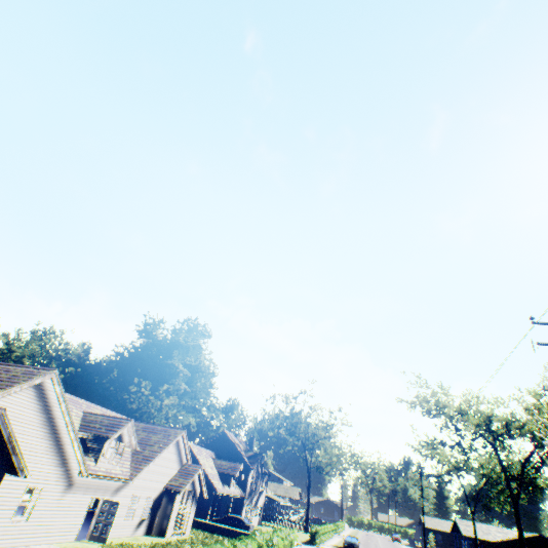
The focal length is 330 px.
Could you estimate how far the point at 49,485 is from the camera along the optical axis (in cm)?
1635

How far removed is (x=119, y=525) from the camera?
2093 centimetres

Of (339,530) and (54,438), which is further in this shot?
(339,530)

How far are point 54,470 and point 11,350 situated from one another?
197ft

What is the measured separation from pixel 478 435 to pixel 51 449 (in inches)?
1434

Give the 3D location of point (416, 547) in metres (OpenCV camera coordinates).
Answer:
(32.83, 64.03, 73.57)

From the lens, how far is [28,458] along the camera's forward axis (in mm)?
15364

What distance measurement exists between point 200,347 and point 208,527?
45397 millimetres

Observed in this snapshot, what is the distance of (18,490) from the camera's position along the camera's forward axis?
48.7 feet

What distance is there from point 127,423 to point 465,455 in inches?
1152

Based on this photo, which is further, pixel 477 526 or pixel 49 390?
pixel 477 526

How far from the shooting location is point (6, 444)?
527 inches

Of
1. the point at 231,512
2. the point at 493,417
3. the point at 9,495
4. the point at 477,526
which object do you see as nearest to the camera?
the point at 9,495

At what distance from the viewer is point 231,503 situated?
38.4 meters

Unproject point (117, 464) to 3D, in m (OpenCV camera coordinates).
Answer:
(-10.75, 13.17, 21.28)

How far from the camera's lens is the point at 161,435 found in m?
27.1

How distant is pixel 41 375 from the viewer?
15834 millimetres

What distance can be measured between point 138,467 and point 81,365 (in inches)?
2465

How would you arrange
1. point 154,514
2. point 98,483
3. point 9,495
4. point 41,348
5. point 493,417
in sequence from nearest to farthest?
point 9,495 → point 98,483 → point 154,514 → point 493,417 → point 41,348

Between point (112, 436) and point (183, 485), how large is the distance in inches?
373

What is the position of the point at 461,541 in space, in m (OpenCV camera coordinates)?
(41.88, 60.56, 71.62)

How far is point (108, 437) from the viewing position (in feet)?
65.6

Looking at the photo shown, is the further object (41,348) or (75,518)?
(41,348)
